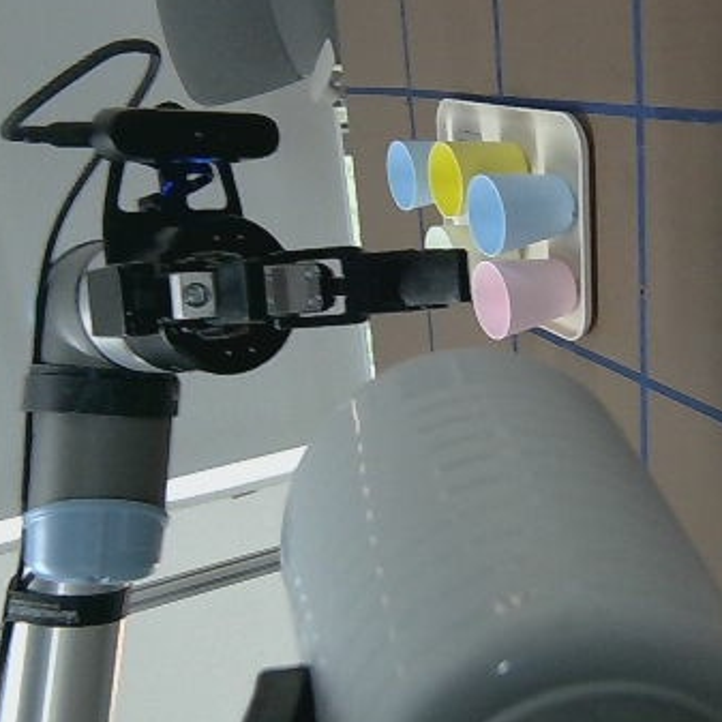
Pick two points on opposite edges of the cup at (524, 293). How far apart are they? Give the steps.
True size ≈ 6.6 cm
Endpoints: (524, 260), (524, 328)
Size in the image = 328 − 260 = 68 px
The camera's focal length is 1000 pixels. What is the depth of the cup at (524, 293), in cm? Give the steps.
Depth = focal length × true size / size in the image = 1000 × 6.6 / 68 = 97.1 cm
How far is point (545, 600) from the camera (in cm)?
11.7
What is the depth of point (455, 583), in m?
0.125
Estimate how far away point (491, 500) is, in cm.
13.4
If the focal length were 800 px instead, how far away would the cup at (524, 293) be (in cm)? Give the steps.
Depth = focal length × true size / size in the image = 800 × 6.6 / 68 = 77.6 cm
